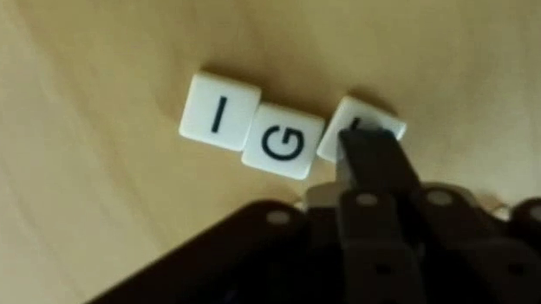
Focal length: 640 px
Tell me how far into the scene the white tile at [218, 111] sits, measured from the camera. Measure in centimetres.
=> I'd say 17.0 centimetres.
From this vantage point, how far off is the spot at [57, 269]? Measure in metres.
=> Roughly 0.198 metres.
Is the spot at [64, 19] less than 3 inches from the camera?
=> No
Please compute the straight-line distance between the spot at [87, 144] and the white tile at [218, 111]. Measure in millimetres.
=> 40 millimetres
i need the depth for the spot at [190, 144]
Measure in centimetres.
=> Maybe 17.9 centimetres.
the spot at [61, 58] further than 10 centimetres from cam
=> Yes
